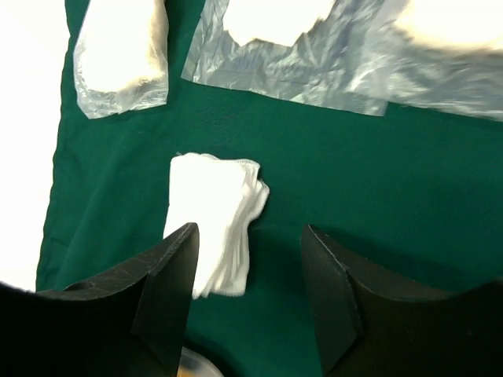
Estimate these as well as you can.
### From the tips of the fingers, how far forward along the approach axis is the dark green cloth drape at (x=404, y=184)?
Something like 1.4 centimetres.

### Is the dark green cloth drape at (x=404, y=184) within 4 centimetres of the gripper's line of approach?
No

